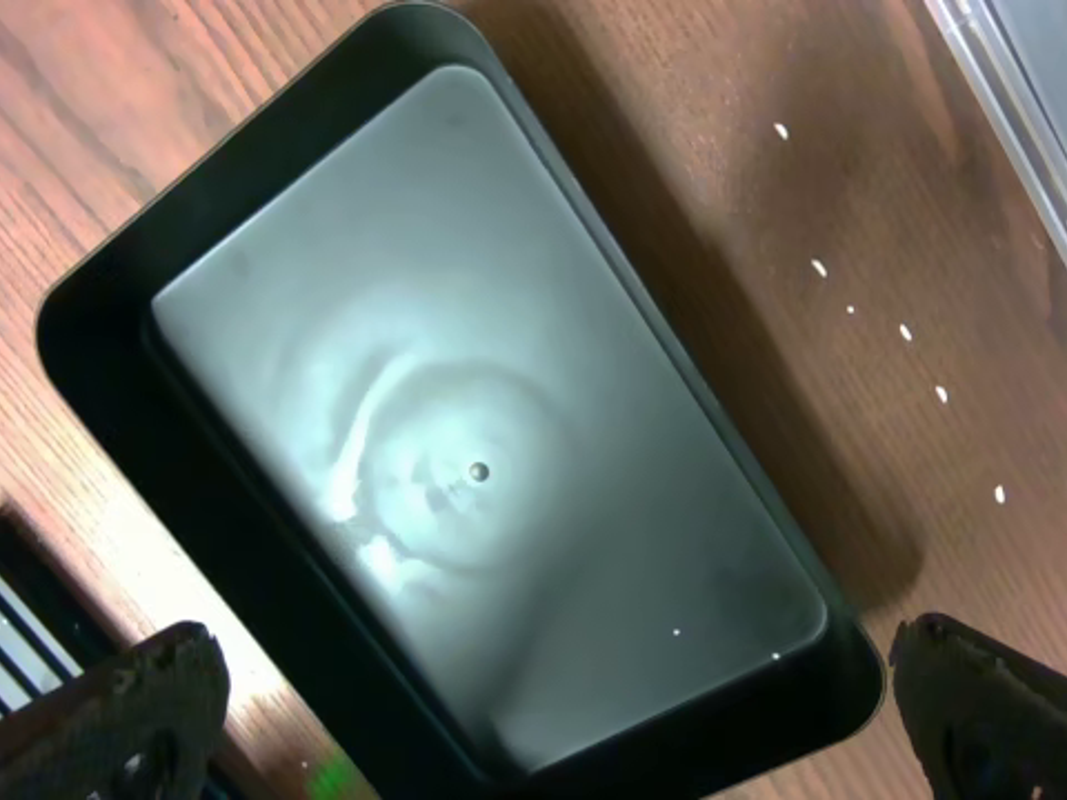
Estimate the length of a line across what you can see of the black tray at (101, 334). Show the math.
Actual span ≈ 18.7 cm
Opposite edges: (241, 621), (671, 334)
Span in the image = √((671 - 241)² + (621 - 334)²) = 517 px
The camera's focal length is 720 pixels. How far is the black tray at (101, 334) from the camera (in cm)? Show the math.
Distance from the camera = focal length · actual span / span in the image = 720 · 18.7 / 517 = 26.0 cm
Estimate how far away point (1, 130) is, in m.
0.269
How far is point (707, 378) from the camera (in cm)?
25.6
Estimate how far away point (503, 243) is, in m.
0.251
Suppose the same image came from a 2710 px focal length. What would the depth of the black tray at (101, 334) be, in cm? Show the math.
Distance from the camera = focal length · actual span / span in the image = 2710 · 18.7 / 517 = 98.0 cm
